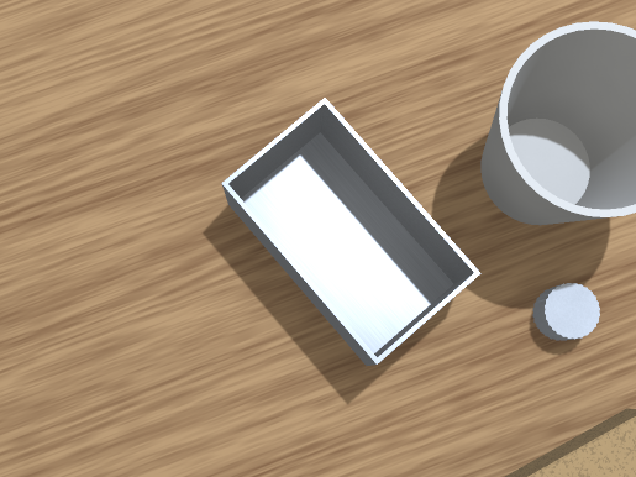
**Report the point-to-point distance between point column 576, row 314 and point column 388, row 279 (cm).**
8

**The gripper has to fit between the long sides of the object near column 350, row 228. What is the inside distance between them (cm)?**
5

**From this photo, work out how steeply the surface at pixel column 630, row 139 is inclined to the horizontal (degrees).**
83

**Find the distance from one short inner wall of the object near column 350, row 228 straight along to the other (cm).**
9

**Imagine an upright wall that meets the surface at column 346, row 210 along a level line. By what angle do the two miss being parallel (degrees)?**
90

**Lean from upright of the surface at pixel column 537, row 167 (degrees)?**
90

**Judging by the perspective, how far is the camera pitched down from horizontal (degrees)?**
82

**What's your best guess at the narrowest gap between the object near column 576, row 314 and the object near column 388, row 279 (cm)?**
4

